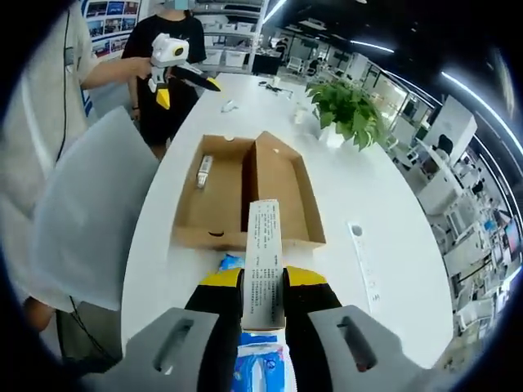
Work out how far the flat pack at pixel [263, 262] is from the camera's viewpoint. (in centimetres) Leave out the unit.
12.0

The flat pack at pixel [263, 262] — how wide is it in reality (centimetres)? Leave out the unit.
2.7

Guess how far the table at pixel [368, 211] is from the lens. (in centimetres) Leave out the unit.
51.4

